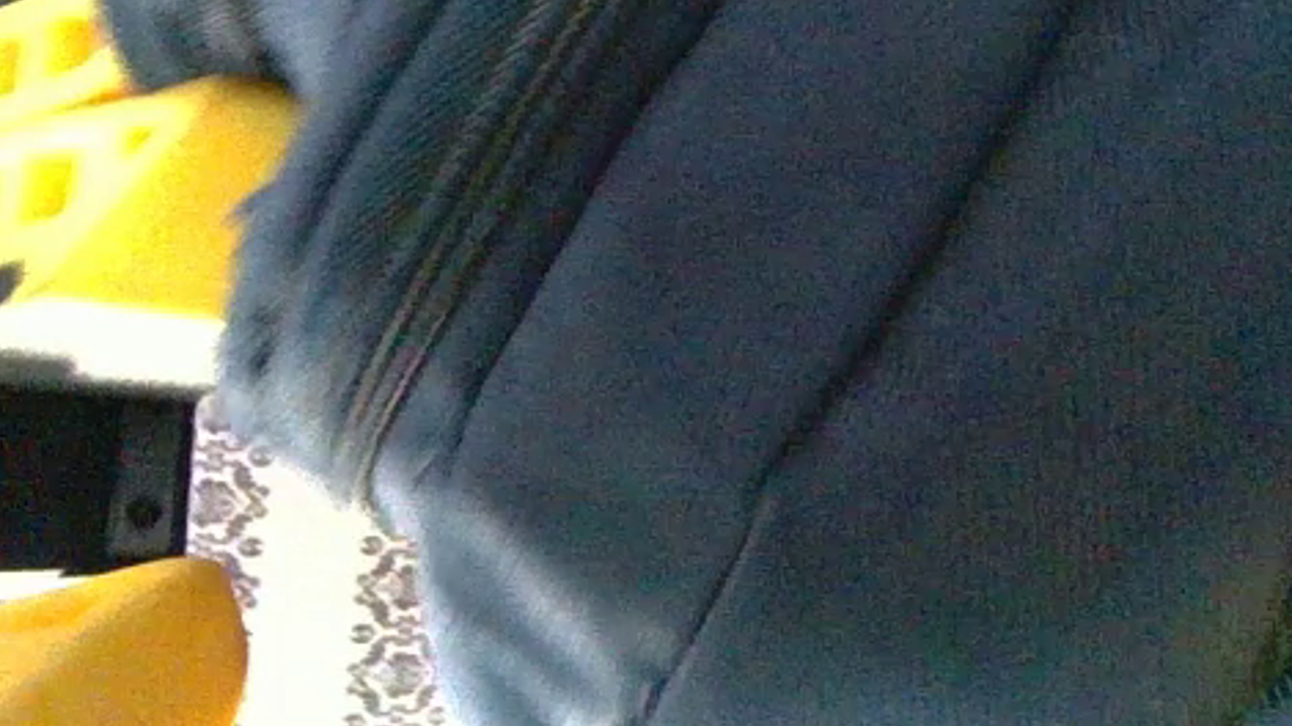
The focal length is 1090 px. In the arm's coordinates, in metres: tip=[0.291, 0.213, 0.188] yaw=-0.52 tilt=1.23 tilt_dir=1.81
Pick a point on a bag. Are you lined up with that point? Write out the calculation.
Bag: at (955, 48)
Where the gripper would land, going straight down: (777, 612)
Gap right in the image: about 0.023 m
Gap up in the image: about 0.044 m
Image right, in the arm's axes = (cos(yaw), sin(yaw)) = (cos(-0.52), sin(-0.52)) = (0.868, -0.497)
Image up, in the arm's axes = (-sin(yaw), cos(yaw)) = (0.497, 0.868)
Move = gap right * image right + gap up * image up = 0.023 * (0.868, -0.497) + 0.044 * (0.497, 0.868) = (0.042, 0.027) m
Goal = tip + move = (0.291, 0.213) + (0.042, 0.027) = (0.333, 0.240) m
Distance to move = sqrt(0.042^2 + 0.027^2) = 0.050 m
Lined up (within 0.02 m)? 0.050 >= 0.02, so no
